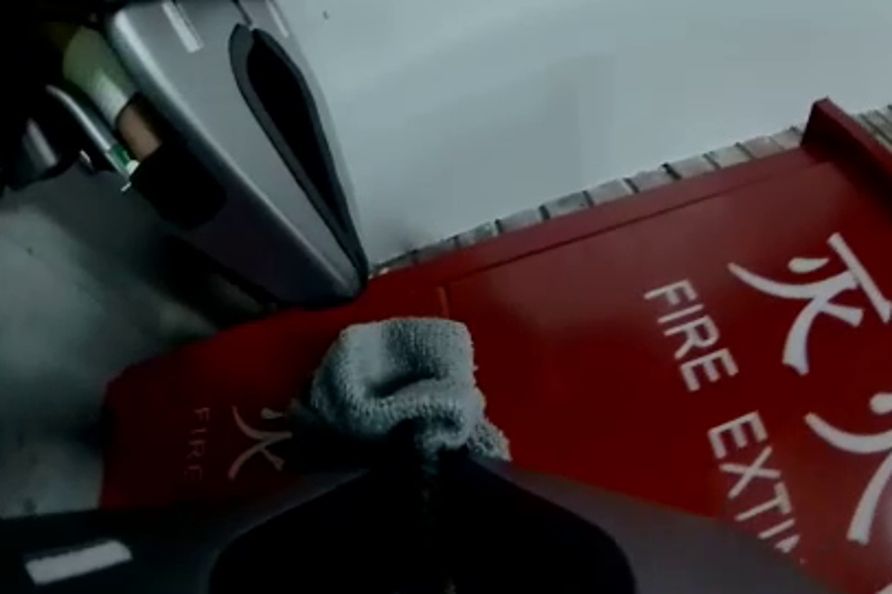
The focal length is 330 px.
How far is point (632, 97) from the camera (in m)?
0.311
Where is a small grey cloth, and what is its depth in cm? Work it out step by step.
Pixel: (395, 373)
Edge pixels: (308, 396), (477, 387)
Size in pixels = sqrt((477 - 308)**2 + (396 - 387)**2) = 169 px
True size ~ 6.1 cm
Depth = focal length * true size / size in pixels = 330 * 6.1 / 169 = 11.9 cm
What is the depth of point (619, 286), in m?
0.119
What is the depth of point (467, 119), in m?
0.326
